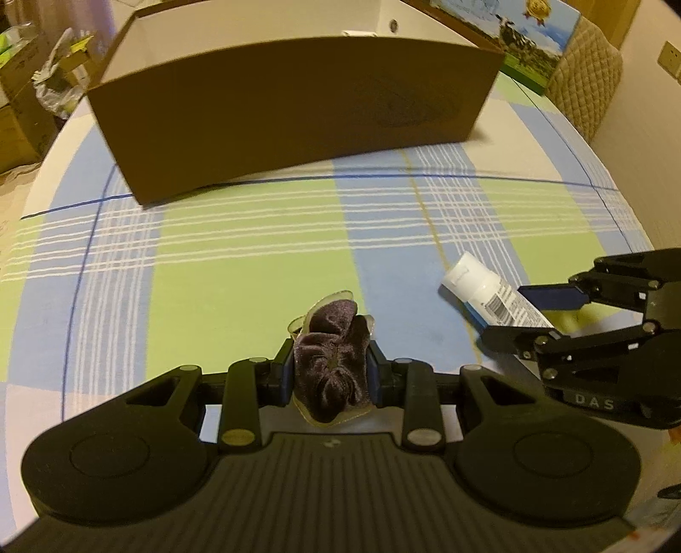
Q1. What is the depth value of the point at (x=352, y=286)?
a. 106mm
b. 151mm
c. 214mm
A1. c

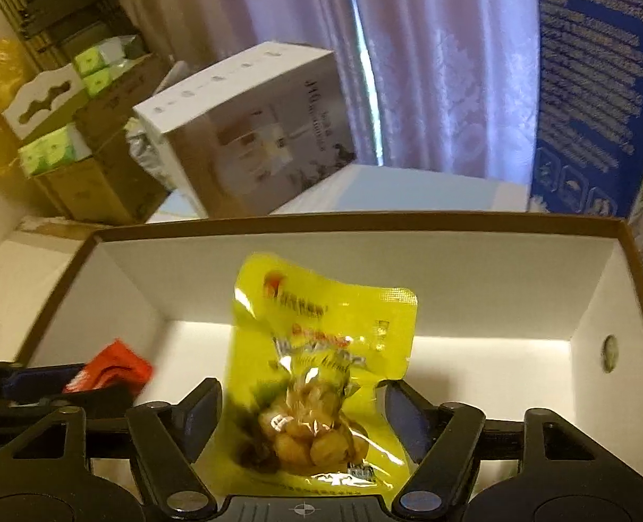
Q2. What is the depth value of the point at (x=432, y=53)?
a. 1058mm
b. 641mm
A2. a

